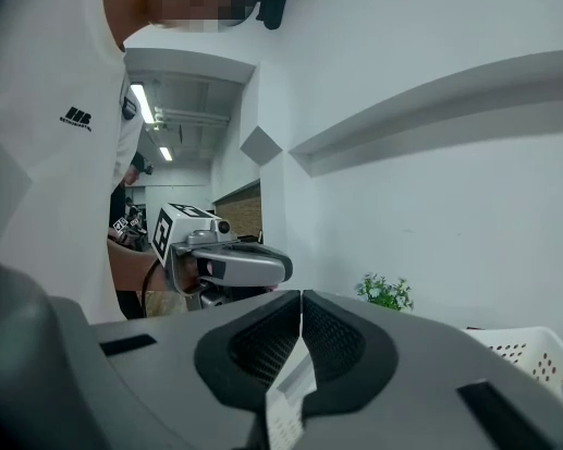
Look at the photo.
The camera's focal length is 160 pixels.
The distance from the camera to the spot at pixel <351, 266> is 77 centimetres.
The distance from the camera to the spot at pixel <220, 100> is 257 centimetres.
The distance from the camera to the spot at pixel <247, 191> is 245 centimetres.
